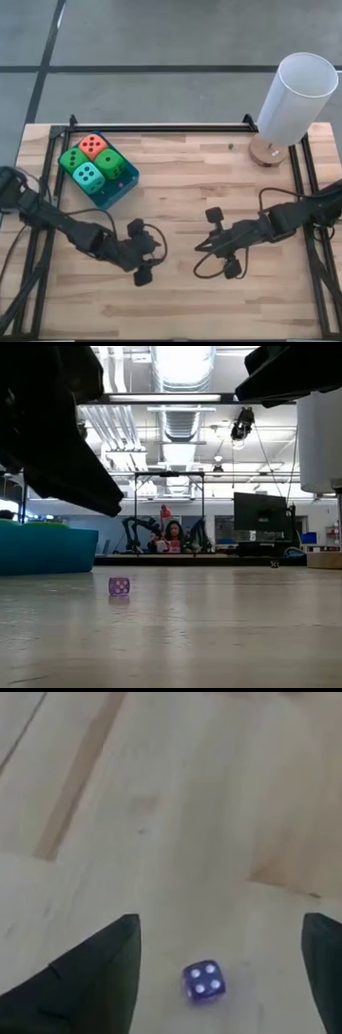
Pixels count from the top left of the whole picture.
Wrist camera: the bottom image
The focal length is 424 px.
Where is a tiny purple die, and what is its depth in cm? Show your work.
Pixel: (202, 982)
Edges: (198, 963), (210, 1000)
Size in the image = sqrt((210 - 198)**2 + (1000 - 963)**2) = 39 px
Actual size ~ 1.4 cm
Distance from the camera = focal length * actual size / size in the image = 424 * 1.4 / 39 = 15.2 cm
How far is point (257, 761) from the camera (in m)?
0.231
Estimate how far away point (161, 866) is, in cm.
19.4
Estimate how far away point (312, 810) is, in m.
0.217
